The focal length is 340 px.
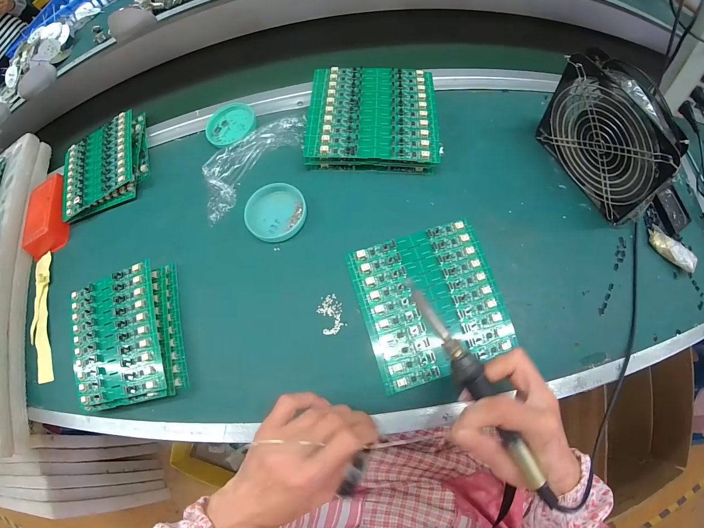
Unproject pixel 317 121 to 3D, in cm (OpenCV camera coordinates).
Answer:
(-3.6, -15.9, 35.8)

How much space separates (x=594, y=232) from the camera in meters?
0.331

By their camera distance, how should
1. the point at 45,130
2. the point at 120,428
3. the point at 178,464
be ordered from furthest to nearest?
the point at 178,464
the point at 45,130
the point at 120,428

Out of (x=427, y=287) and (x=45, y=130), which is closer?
(x=427, y=287)

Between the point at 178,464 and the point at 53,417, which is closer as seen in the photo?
the point at 53,417

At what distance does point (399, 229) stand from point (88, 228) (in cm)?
42.0

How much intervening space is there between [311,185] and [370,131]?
0.088m

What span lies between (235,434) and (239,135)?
1.142ft

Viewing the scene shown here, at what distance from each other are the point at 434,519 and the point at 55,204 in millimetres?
678

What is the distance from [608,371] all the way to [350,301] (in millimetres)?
293

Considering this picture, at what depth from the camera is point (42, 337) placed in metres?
0.328

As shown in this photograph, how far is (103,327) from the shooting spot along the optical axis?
297 mm

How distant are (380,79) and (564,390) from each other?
397mm

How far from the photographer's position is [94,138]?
15.18 inches

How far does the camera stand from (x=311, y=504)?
19.3 centimetres

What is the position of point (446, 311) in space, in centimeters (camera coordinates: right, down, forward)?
(9.0, 4.4, 31.6)

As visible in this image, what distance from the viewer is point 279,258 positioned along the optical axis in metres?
0.343

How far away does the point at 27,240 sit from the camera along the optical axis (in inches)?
13.38

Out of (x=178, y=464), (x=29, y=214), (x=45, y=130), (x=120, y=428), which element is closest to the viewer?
(x=120, y=428)

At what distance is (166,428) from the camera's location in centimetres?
28.6

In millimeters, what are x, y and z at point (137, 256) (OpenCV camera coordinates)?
(-257, -12, 357)

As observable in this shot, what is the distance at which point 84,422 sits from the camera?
29.1 centimetres

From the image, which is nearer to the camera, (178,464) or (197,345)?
(197,345)
